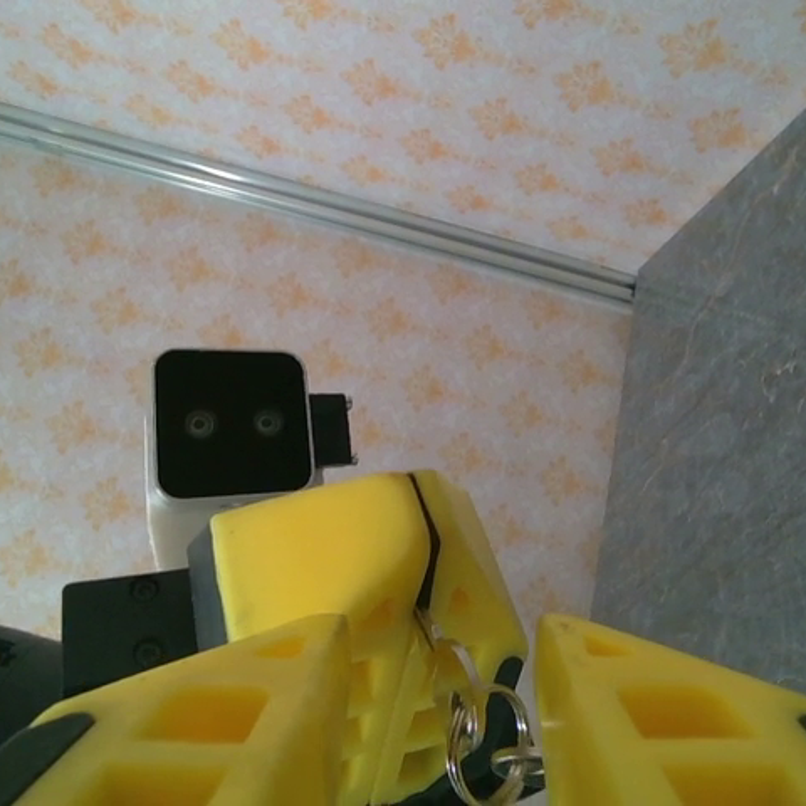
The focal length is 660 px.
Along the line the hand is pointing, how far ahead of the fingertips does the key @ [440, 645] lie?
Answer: 6 millimeters
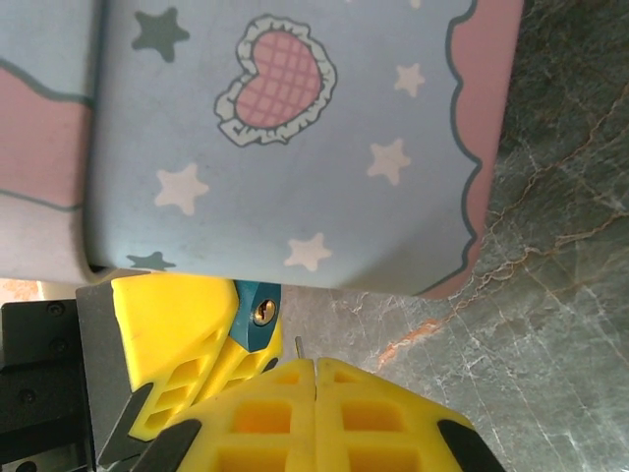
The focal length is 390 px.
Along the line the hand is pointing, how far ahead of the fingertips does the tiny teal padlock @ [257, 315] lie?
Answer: 21 millimeters
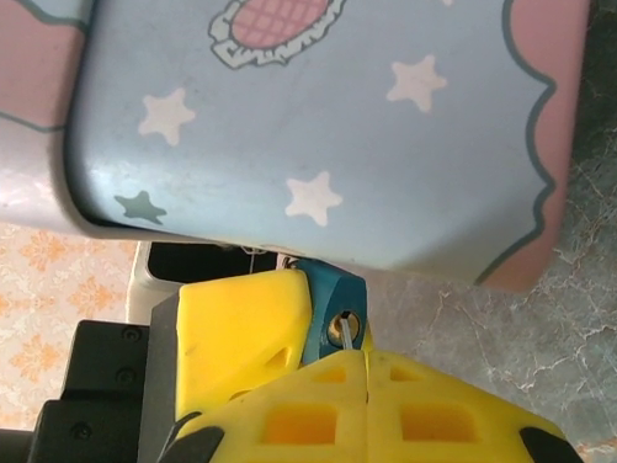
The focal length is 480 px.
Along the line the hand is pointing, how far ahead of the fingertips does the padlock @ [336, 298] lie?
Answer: 20 millimeters
